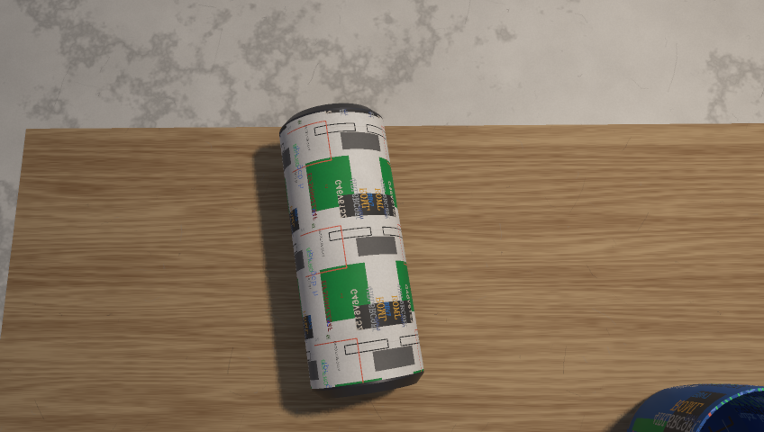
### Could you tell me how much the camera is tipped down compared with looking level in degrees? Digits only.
78

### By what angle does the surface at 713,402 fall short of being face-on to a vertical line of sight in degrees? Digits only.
89

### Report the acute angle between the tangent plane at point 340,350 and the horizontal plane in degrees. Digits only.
20

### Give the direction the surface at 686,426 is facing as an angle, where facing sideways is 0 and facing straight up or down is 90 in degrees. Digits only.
0

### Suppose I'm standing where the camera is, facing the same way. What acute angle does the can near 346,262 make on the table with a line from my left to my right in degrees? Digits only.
81

